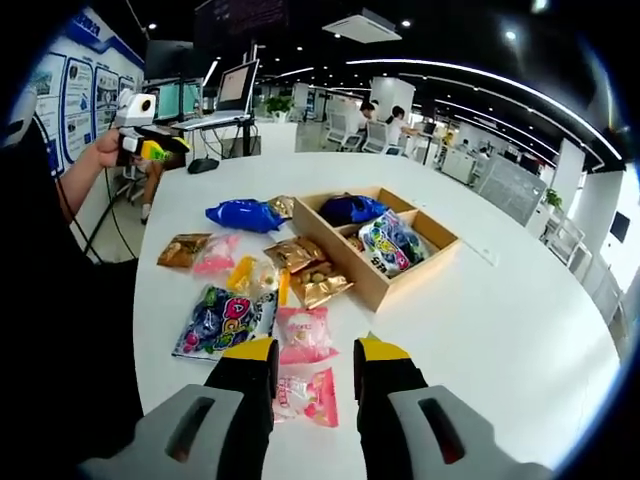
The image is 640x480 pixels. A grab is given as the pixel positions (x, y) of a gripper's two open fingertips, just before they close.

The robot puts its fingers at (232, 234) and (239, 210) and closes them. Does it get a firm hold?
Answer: Yes

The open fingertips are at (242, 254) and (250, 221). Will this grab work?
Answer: No

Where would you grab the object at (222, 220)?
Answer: [[243, 235], [282, 213]]

